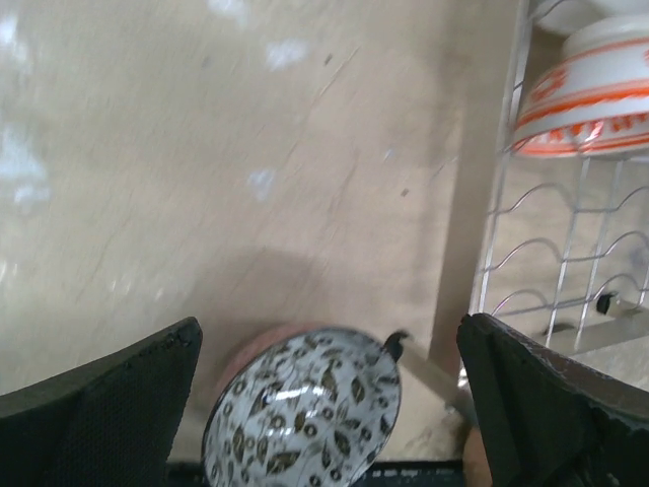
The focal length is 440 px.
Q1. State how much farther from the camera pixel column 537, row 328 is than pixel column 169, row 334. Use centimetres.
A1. 27.0 centimetres.

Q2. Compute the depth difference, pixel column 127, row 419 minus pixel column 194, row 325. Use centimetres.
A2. -4.3 centimetres.

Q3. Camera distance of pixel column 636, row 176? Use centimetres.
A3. 40.0 centimetres.

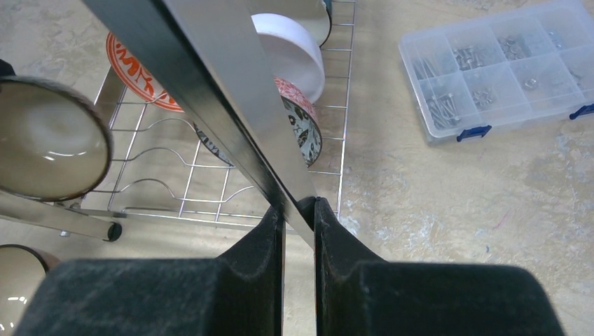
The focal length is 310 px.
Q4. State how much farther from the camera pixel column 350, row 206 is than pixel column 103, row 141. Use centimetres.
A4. 7.4 centimetres.

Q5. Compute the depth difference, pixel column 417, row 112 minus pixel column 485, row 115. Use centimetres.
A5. 5.5 centimetres.

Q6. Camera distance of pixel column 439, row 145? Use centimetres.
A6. 34.4 centimetres.

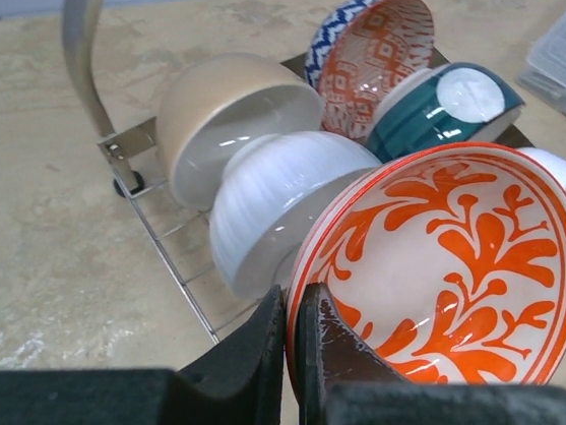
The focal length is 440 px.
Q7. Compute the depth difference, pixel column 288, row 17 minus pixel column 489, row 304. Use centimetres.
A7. 32.0 centimetres.

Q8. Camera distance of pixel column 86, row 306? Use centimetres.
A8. 32.8 centimetres.

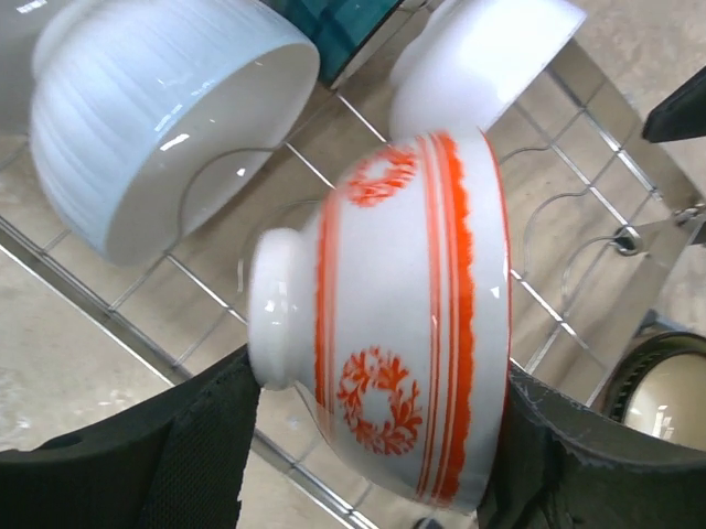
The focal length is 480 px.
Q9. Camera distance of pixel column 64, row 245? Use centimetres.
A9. 26.5 centimetres.

